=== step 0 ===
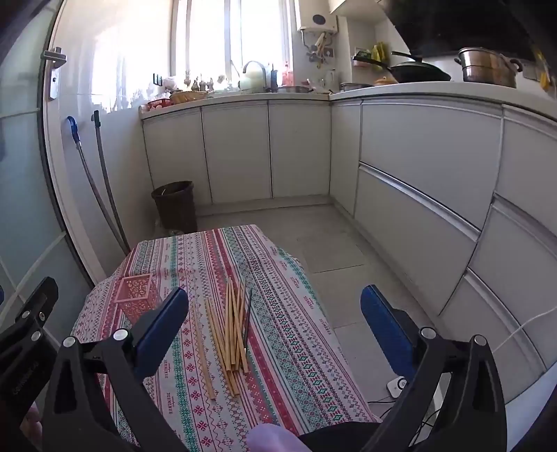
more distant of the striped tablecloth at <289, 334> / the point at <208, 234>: point at <208, 234>
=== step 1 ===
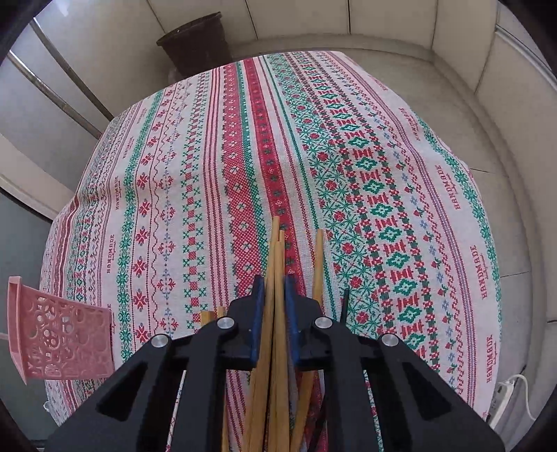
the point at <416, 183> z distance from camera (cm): 13.2
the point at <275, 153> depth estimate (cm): 15.1
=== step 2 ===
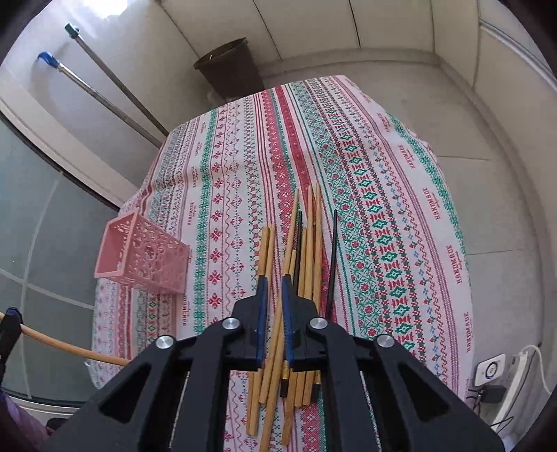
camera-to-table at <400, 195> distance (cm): 20.5
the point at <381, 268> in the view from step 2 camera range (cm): 18.5
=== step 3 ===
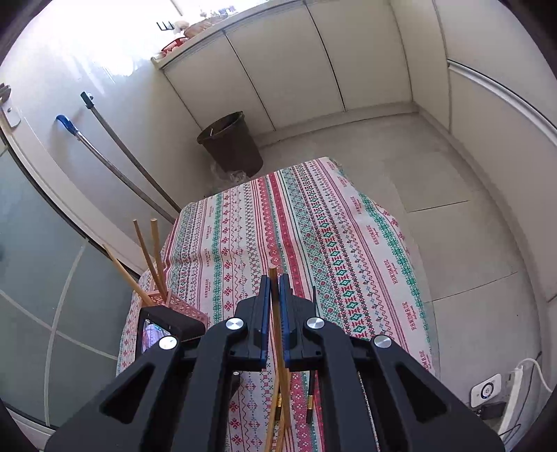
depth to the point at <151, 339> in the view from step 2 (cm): 23.9
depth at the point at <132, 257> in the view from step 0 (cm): 59.4
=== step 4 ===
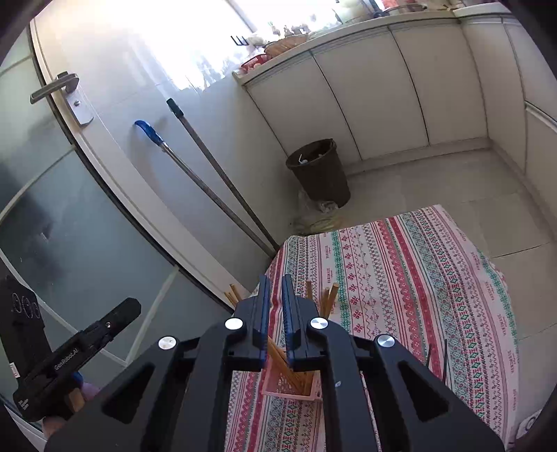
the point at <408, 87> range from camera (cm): 67.8
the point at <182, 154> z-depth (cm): 61.3
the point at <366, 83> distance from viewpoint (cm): 74.8
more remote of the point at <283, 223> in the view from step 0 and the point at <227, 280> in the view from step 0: point at <283, 223> in the view from step 0
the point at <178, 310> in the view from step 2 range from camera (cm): 24.5
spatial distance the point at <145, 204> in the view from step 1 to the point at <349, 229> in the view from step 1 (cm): 17.8
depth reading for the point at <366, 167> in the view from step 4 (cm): 108.2
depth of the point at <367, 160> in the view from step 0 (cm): 90.5
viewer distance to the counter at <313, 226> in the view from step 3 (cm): 35.8
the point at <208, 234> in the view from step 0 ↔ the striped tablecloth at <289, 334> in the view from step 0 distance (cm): 44.5
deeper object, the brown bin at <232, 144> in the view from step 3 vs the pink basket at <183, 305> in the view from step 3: brown bin
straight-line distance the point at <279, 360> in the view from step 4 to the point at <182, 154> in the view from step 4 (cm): 62.8
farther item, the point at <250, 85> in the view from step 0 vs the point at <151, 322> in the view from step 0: point at <250, 85> in the view from step 0
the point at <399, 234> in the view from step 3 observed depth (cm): 30.1
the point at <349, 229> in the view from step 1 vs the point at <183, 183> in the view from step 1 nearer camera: point at <349, 229> in the view from step 1
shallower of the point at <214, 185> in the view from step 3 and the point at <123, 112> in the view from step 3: point at <123, 112> in the view from step 3
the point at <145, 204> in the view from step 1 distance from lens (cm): 17.7
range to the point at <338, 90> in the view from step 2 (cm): 31.2
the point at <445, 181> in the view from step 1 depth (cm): 12.9
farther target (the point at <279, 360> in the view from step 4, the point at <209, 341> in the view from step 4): point at <279, 360> in the view from step 4
